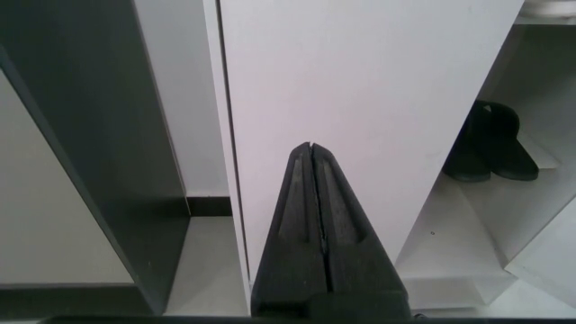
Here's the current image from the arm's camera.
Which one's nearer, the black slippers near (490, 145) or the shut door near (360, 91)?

shut door

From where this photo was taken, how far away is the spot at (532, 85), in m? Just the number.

0.513

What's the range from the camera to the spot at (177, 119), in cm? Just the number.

61.2

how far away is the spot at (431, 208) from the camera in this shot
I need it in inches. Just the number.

25.9

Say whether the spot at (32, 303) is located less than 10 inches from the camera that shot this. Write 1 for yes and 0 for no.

0

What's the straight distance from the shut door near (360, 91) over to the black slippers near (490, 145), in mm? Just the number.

307

